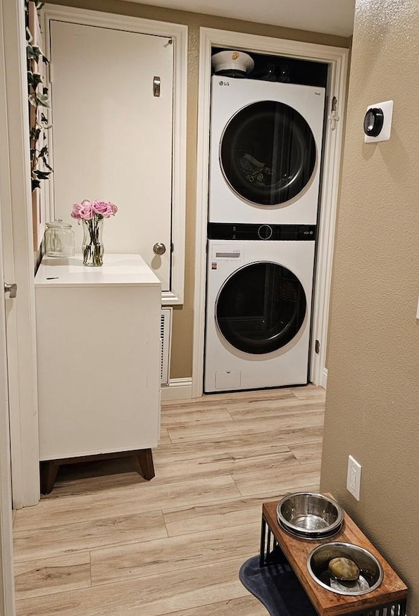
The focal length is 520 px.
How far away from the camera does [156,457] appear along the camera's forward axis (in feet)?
8.68

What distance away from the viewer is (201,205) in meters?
3.19

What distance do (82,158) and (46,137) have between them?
21 cm

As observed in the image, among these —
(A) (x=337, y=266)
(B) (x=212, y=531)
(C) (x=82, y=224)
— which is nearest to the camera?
(A) (x=337, y=266)

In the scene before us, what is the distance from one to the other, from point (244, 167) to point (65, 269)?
4.52 feet

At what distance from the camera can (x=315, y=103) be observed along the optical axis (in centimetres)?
328

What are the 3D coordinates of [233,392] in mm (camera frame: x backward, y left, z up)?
(-3504, -162, -570)

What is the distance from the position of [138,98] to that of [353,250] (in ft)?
6.05

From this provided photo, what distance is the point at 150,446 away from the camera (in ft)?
7.89

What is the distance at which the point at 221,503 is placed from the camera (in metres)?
2.28

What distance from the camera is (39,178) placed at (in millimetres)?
2339

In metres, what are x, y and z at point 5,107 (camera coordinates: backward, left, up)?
(-1.88, 0.73, 0.72)

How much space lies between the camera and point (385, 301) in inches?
59.9

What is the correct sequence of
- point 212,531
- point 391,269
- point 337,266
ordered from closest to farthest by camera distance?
point 391,269 → point 337,266 → point 212,531

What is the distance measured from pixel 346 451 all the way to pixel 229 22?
98.8 inches

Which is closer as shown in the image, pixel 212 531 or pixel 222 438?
pixel 212 531

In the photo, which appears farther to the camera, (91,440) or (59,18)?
(59,18)

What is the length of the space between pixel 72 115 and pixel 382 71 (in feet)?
6.20

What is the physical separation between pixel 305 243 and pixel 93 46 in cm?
173

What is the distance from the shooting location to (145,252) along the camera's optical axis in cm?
313

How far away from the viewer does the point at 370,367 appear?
160cm

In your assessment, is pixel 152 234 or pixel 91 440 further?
pixel 152 234

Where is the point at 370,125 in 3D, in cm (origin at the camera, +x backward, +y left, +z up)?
(-153, -47, 54)
